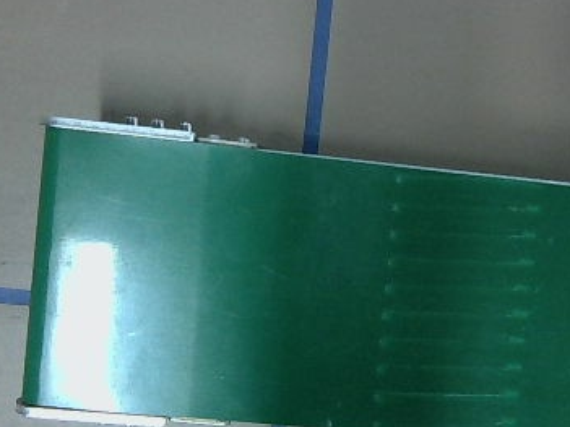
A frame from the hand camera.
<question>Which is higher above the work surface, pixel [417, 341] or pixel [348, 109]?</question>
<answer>Pixel [417, 341].</answer>
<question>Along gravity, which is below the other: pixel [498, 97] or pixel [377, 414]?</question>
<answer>Pixel [498, 97].</answer>
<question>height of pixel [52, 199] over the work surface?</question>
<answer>67mm.</answer>
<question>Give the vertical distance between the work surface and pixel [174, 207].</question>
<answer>68mm.</answer>
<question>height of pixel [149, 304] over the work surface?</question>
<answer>68mm.</answer>
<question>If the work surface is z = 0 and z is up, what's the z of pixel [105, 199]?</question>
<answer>68mm.</answer>
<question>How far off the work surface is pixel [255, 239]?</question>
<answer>68mm.</answer>
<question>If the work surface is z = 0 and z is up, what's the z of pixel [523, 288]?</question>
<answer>70mm.</answer>
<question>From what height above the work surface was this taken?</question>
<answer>477mm.</answer>
